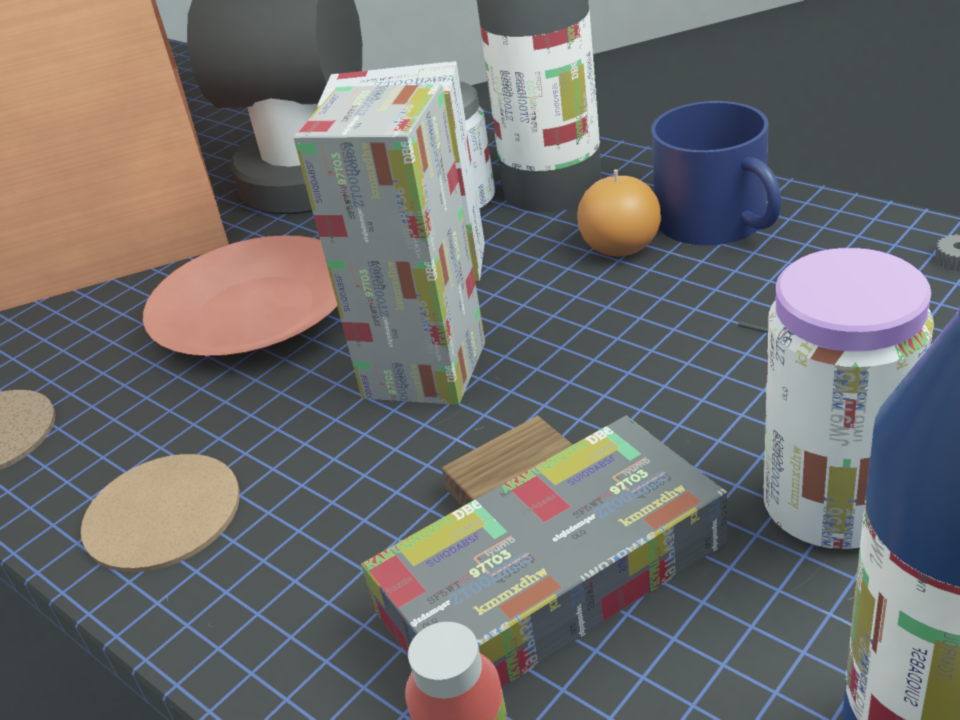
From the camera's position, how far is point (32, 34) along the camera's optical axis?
0.804 m

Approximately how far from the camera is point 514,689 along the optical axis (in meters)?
0.540

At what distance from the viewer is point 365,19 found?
305.0cm

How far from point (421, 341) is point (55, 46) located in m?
0.379

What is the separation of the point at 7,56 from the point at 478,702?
2.038ft

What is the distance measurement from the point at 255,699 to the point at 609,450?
0.766 feet

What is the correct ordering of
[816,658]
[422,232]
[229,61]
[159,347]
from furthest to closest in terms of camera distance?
1. [229,61]
2. [159,347]
3. [422,232]
4. [816,658]

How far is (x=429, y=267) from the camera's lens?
0.661 m

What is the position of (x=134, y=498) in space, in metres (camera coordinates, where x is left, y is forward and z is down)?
(0.222, 0.690, 0.089)

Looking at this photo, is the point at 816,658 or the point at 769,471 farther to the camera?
the point at 769,471

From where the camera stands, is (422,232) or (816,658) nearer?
(816,658)

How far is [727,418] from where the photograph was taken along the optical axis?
26.75 inches

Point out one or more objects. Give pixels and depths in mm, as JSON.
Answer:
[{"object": "coaster", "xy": [160, 513], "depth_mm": 675}, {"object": "jar", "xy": [835, 383], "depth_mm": 511}]

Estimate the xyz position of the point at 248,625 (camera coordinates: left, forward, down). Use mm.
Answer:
(129, 598, 148)

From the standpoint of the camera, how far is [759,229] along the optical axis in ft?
2.686

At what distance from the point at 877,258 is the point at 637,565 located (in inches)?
7.75

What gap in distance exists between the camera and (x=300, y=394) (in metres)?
0.761

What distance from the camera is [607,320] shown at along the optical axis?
78.1 cm
